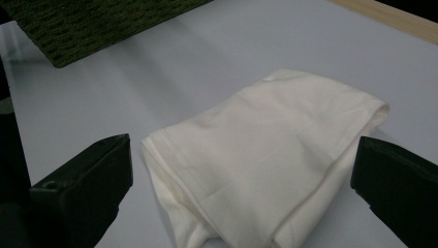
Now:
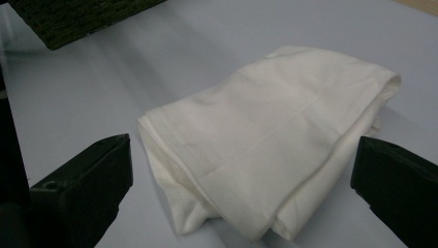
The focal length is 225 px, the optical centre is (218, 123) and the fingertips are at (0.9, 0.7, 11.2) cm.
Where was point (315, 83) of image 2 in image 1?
[310, 108]
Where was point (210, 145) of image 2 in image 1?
[210, 167]
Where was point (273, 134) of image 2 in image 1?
[270, 158]
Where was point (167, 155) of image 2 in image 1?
[170, 176]
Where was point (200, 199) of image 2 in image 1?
[201, 220]
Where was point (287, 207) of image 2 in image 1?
[283, 229]
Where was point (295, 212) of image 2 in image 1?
[291, 234]
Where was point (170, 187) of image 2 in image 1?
[173, 208]
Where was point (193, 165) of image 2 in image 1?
[195, 187]
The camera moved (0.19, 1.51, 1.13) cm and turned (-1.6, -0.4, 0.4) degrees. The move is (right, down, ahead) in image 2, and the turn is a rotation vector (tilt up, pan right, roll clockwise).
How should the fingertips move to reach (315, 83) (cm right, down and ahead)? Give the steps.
Match in image 1: (310, 108)
Lens distortion: small
Without the rotation = (310, 108) rotated by (1.6, 0.4, -0.4) degrees = (312, 101)
Disparity in y = 101 − 83 = 18 px
Pixels from centre = 101 − 123 = -22 px
Depth = (focal length × move down − pixels from centre × move ahead) ÷ disparity = (225 × 1.51 − (-22) × 1.13) ÷ 18 = (339.75 − (-24.86)) ÷ 18 = 364.61 ÷ 18 = 20.3 cm
Right of the camera = (x − centre x) × depth ÷ focal length = (315 − 218) × 20.3 ÷ 225 = 8.8 cm
Down from the camera = (y − centre y) × depth ÷ focal length = (83 − 123) × 20.3 ÷ 225 = -3.6 cm
Offset = (right, down, depth) − fingertips = (8.8, -3.6, 20.3) − (0.9, 0.7, 11.2) = (7.9, -4.3, 9.1) cm
Between the fingers? no
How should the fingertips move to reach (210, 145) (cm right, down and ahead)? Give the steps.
Match in image 1: (210, 167)
Lens distortion: small
Without the rotation = (210, 167) rotated by (1.6, 0.4, -0.4) degrees = (212, 161)
Disparity in y = 161 − 145 = 16 px
Pixels from centre = 161 − 123 = 38 px
Depth = (focal length × move down − pixels from centre × move ahead) ÷ disparity = (225 × 1.51 − 38 × 1.13) ÷ 16 = (339.75 − 42.94) ÷ 16 = 296.81 ÷ 16 = 18.6 cm
Right of the camera = (x − centre x) × depth ÷ focal length = (210 − 218) × 18.6 ÷ 225 = -0.7 cm
Down from the camera = (y − centre y) × depth ÷ focal length = (145 − 123) × 18.6 ÷ 225 = 1.8 cm
Offset = (right, down, depth) − fingertips = (-0.7, 1.8, 18.6) − (0.9, 0.7, 11.2) = (-1.6, 1.1, 7.4) cm
Between the fingers? no
